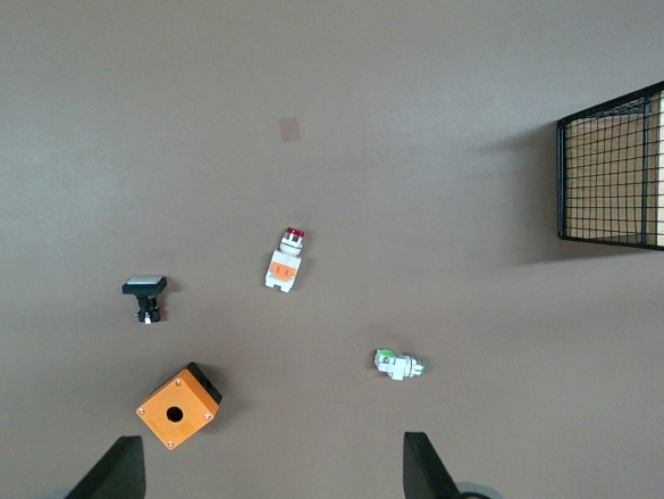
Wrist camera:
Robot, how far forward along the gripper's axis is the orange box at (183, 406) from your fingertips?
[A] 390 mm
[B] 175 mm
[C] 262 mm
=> A
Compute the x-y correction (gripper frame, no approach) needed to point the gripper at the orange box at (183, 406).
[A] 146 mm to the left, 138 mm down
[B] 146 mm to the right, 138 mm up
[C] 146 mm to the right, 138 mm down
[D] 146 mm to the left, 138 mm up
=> A
